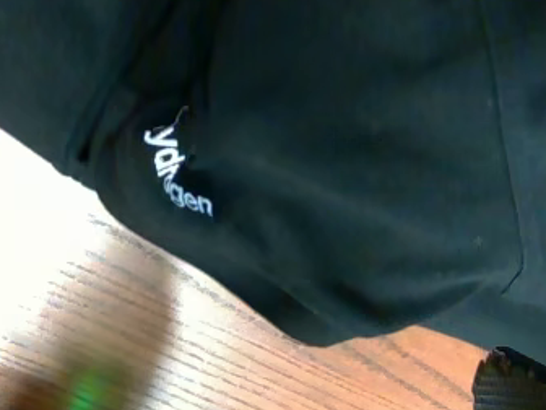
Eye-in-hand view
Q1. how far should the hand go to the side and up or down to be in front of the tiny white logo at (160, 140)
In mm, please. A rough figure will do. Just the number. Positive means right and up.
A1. -24, 3

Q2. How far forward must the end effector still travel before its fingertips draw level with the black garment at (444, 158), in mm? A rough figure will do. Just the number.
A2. 117

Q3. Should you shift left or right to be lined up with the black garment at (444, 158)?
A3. right

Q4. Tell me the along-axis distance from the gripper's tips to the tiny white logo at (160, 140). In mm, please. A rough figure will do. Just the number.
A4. 112

